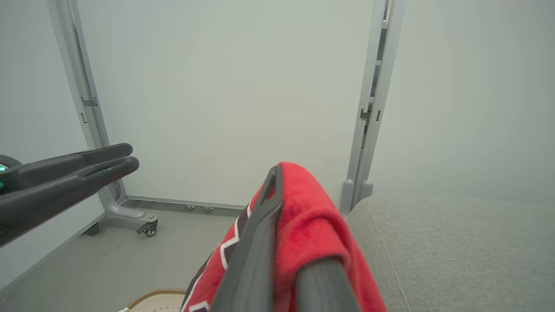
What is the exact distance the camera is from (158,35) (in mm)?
658

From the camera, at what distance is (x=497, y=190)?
72.1 cm

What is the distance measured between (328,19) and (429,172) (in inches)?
23.71

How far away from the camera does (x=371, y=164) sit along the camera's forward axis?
0.743 metres

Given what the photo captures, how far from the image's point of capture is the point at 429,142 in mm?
690

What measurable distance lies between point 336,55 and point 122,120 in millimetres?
792

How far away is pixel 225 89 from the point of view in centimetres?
70.2

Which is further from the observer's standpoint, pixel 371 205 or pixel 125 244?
pixel 125 244

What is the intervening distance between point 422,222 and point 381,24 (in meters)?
0.536

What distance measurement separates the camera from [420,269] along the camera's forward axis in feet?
0.986

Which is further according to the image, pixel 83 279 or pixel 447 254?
pixel 83 279

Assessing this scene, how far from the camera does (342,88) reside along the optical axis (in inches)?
26.22

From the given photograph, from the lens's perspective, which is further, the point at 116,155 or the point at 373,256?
the point at 373,256

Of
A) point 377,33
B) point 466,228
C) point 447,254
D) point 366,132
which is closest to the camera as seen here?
point 447,254

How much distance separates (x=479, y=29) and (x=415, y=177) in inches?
18.44

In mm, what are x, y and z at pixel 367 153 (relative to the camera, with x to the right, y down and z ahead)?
(311, -7, 731)

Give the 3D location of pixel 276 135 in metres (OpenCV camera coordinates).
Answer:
(-0.004, -0.069, 0.743)

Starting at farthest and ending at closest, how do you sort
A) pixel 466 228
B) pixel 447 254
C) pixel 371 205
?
pixel 371 205
pixel 466 228
pixel 447 254

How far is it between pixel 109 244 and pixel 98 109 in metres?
0.497

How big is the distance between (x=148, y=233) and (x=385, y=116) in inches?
36.86

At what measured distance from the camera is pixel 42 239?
580 mm

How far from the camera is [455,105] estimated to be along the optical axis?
63.9 centimetres

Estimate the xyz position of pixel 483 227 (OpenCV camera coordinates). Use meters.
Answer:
(0.358, 0.126, 0.355)
